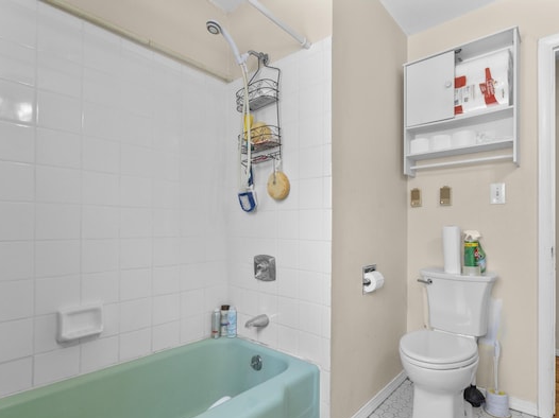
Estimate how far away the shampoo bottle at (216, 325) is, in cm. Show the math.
Endpoints: (216, 308), (215, 338)
Physical size ≈ 17.0 cm
Size in the image = √((216 - 215)² + (338 - 308)²) = 30 px
Focal length ≈ 310 px
Depth = focal length · physical size / size in the image = 310 · 17.0 / 30 = 175.7 cm
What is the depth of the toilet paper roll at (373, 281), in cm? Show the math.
Endpoints: (373, 270), (373, 292)
Physical size ≈ 11.4 cm
Size in the image = 292 - 270 = 22 px
Depth = focal length · physical size / size in the image = 310 · 11.4 / 22 = 160.6 cm
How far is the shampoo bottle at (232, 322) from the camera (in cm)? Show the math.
Endpoints: (232, 307), (232, 337)
Physical size ≈ 17.4 cm
Size in the image = 337 - 307 = 30 px
Depth = focal length · physical size / size in the image = 310 · 17.4 / 30 = 179.8 cm
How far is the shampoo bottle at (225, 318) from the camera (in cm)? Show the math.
Endpoints: (225, 304), (225, 336)
Physical size ≈ 18.5 cm
Size in the image = 336 - 304 = 32 px
Depth = focal length · physical size / size in the image = 310 · 18.5 / 32 = 179.2 cm
